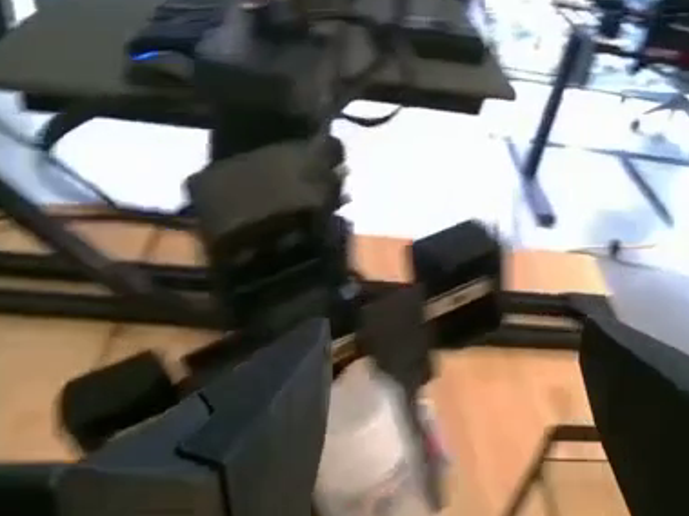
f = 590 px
<question>Work out how far the spot at pixel [497, 320] is from the camera's viewpoint. (Unit: m) Just the number.</question>
<answer>0.269</answer>
<question>As seen in the photo, which lies farther from the camera: the spot at pixel [42, 84] or the spot at pixel [180, 344]?</question>
<answer>spot at pixel [42, 84]</answer>
<question>Depth of the spot at pixel [511, 407] from the viewer in m? Just the number.</question>
<answer>0.578</answer>
